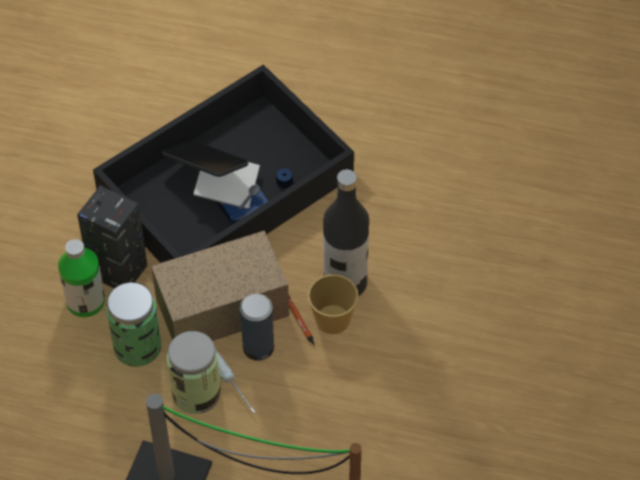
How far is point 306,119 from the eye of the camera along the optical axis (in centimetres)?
320.9

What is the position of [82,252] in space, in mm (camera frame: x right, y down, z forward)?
(-389, 20, 2924)

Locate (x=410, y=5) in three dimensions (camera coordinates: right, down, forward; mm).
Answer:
(174, -452, 3440)

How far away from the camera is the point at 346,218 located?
288.4 cm

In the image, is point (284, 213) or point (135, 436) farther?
point (284, 213)

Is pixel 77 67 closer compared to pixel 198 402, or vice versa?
pixel 198 402

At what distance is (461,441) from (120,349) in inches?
22.82

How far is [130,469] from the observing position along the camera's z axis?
285.9cm

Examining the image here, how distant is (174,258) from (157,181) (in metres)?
0.229

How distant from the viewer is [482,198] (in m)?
3.178

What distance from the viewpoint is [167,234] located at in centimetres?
313.3

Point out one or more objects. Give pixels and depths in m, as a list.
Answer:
- cup (332, 302): 3.041 m
- bottle (346, 234): 2.900 m

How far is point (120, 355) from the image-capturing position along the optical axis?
2963 mm

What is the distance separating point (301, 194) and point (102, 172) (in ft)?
1.148

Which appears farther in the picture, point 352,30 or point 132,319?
point 352,30

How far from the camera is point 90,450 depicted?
2.894 meters

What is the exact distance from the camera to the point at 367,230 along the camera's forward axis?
2.925 metres

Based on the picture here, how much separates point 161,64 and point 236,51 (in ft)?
0.472
